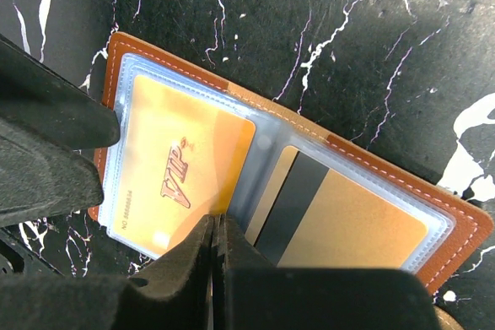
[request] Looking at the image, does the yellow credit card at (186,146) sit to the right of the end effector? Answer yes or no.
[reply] no
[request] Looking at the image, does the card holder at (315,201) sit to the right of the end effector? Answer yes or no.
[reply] yes
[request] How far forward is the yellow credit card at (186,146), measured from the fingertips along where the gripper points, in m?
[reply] 0.018 m
